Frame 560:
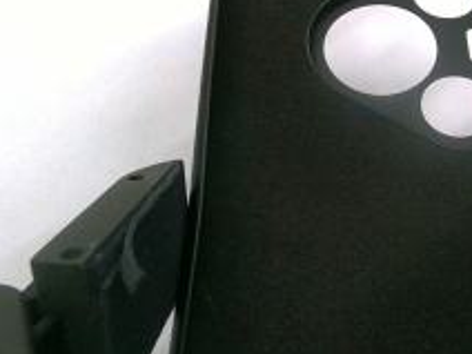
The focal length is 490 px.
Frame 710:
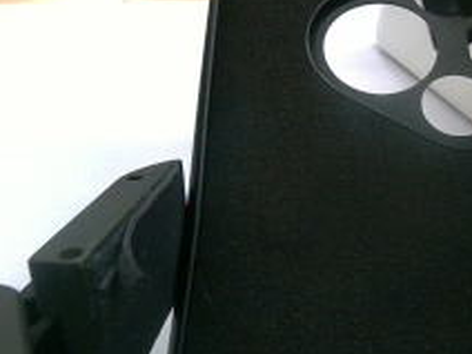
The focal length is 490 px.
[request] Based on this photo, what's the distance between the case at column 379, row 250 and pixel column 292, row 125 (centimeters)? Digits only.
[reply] 3.1
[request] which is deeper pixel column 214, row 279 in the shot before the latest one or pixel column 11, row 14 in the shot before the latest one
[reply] pixel column 11, row 14 in the shot before the latest one
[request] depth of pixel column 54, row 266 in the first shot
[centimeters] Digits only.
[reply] 6.7
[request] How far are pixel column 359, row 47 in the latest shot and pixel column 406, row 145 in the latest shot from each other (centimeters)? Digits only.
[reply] 29.3
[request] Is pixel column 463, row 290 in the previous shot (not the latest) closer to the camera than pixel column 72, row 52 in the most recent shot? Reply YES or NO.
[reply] YES.
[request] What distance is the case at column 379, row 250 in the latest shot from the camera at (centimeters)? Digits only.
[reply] 8.4
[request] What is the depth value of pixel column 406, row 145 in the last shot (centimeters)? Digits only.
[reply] 9.2
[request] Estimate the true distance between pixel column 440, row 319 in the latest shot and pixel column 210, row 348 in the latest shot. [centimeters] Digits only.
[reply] 3.9
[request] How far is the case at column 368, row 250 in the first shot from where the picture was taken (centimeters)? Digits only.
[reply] 8.6
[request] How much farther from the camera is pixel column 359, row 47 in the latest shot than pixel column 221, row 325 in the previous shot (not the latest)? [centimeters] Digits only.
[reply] 27.7
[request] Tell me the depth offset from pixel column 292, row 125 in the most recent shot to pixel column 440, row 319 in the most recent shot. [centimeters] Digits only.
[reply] -2.1
